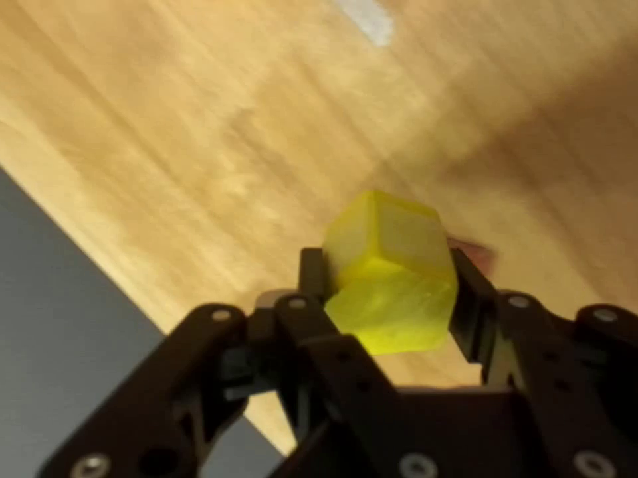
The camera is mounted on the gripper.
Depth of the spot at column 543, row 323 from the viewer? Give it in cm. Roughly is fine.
12 cm
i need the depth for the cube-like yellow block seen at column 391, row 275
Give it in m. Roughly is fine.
0.14 m
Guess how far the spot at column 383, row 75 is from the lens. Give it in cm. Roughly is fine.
23 cm
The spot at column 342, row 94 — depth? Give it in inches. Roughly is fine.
10 in
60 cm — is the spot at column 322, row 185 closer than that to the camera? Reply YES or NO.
YES
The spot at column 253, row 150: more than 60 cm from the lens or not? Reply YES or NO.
NO
